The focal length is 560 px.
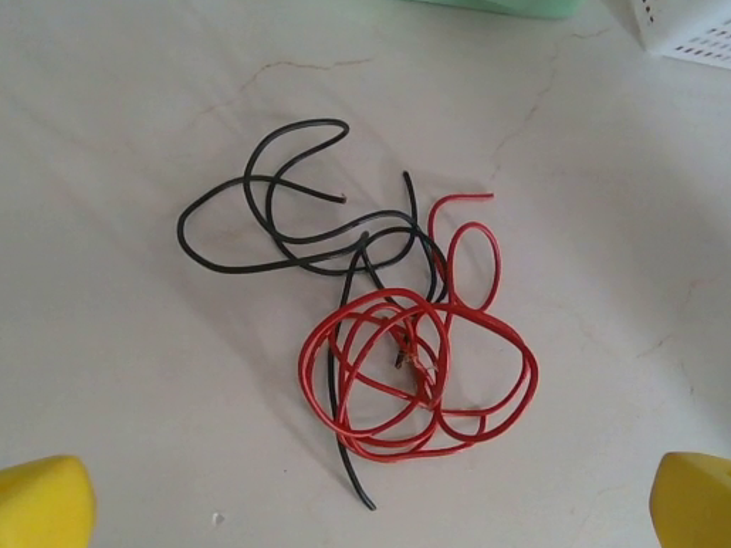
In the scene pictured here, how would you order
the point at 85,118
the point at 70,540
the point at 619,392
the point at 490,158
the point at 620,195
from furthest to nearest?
1. the point at 620,195
2. the point at 490,158
3. the point at 619,392
4. the point at 85,118
5. the point at 70,540

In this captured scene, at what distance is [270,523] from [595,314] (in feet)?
0.75

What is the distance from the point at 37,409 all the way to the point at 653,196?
0.40 metres

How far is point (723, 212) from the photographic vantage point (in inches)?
16.74

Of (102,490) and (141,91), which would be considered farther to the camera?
(141,91)

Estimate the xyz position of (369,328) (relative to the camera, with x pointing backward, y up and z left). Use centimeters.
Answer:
(-29.4, -2.9, -0.2)

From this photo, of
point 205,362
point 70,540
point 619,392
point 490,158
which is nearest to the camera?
point 70,540

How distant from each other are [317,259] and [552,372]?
0.499 feet

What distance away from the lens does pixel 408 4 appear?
1.268ft

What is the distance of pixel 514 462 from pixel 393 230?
14.1 cm

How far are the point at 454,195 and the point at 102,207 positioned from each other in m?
0.20

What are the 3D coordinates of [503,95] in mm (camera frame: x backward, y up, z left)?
(-388, 124, -96)

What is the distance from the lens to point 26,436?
0.23 m

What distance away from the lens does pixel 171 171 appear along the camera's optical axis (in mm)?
287

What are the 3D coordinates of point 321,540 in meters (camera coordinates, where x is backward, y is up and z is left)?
(-0.252, -0.121, 0.020)

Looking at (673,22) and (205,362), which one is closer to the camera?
(205,362)

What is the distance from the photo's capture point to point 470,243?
0.34m

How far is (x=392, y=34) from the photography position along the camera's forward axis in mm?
372

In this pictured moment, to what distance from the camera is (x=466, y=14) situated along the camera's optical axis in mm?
403

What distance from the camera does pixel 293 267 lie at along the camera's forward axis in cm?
29.2

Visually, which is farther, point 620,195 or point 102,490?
point 620,195

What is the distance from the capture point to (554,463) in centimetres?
30.5

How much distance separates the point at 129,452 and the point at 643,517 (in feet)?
0.90
